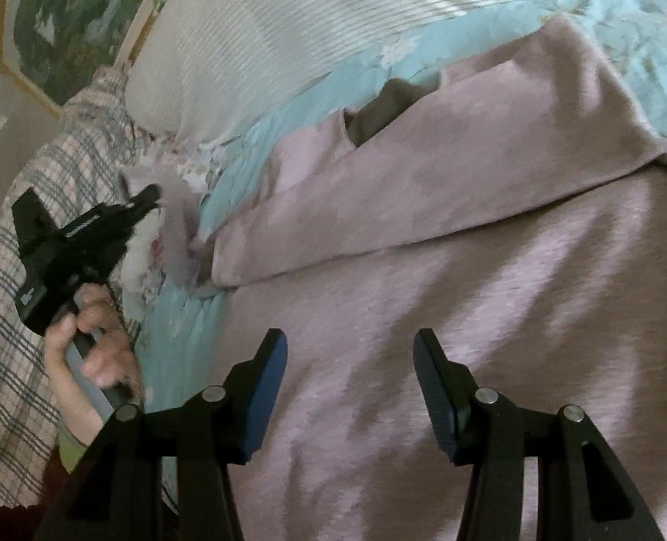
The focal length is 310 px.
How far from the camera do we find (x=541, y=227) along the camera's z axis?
161mm

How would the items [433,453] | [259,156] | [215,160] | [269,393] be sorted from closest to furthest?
[269,393], [433,453], [259,156], [215,160]

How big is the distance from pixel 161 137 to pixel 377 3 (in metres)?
0.68

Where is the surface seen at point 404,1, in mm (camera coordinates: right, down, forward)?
(100, -403, 323)

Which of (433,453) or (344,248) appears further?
(344,248)

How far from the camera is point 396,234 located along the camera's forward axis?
9.64 inches

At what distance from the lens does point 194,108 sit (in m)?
0.60

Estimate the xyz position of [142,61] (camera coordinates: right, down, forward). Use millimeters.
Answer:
(-463, -486, 501)

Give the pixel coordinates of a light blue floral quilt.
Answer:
[654, 52]

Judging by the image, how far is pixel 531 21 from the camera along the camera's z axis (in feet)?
0.75

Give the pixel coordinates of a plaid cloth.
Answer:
[1, 302]

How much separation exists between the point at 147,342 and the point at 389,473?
0.57 metres

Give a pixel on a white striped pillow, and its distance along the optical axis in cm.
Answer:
(352,1), 34.2 cm

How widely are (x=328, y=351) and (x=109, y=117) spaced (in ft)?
2.93

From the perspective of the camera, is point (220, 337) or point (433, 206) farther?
point (220, 337)

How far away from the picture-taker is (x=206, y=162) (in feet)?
2.26

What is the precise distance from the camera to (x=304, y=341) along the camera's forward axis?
25.0cm

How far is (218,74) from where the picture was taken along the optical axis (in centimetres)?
50.6

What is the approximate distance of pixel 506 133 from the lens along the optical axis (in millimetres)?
210

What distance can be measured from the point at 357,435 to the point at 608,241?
196 mm
